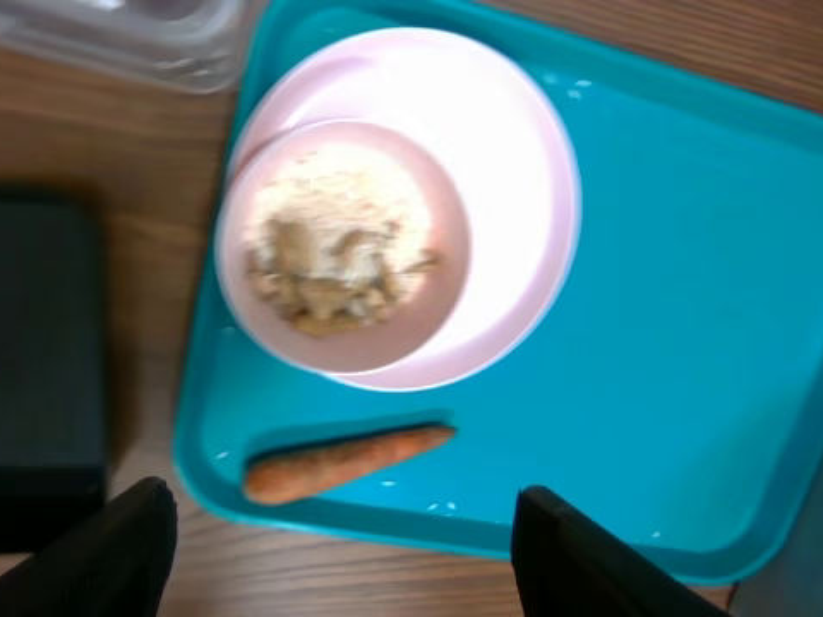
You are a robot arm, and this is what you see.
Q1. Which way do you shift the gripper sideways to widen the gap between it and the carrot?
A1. Right

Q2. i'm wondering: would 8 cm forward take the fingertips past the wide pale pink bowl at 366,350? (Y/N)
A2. N

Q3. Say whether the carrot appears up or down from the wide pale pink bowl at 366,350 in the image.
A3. Down

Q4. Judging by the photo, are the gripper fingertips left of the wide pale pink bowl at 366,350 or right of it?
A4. Left

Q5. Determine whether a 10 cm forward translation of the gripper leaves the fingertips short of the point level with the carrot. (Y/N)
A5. Y

